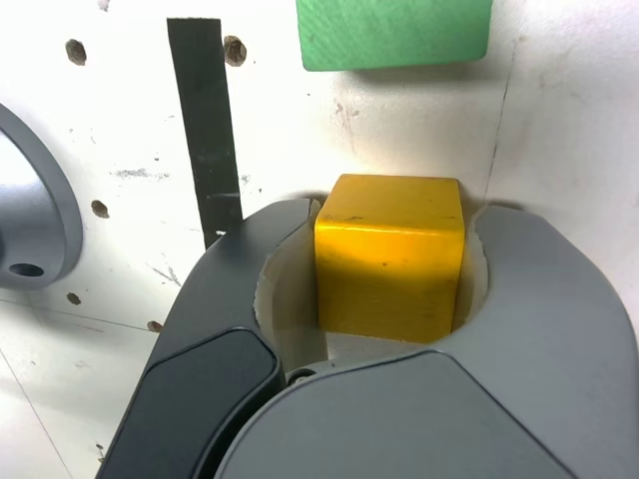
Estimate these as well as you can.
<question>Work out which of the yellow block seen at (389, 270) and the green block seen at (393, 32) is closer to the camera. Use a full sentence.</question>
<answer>Checking the yellow block seen at (389, 270) against the green block seen at (393, 32), the one with less depth is the green block.</answer>
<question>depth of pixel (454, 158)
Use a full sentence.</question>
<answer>The distance from the camera to pixel (454, 158) is 12.9 cm.</answer>
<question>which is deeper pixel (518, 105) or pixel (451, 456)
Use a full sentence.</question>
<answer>Of pixel (518, 105) and pixel (451, 456), the camera is farther from pixel (518, 105).</answer>
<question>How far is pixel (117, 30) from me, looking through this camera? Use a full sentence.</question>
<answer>By my estimate, pixel (117, 30) is 13.7 cm from the camera.</answer>
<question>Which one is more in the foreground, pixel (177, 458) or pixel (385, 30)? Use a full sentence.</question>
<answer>Checking pixel (177, 458) against pixel (385, 30), the one with less depth is pixel (177, 458).</answer>
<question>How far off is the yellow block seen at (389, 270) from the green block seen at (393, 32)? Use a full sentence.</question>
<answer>The straight-line distance between the green block seen at (393, 32) and the yellow block seen at (389, 270) is 5.9 cm.</answer>
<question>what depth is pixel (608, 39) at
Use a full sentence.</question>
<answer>Relative to the camera, pixel (608, 39) sits at a depth of 10.4 cm.</answer>
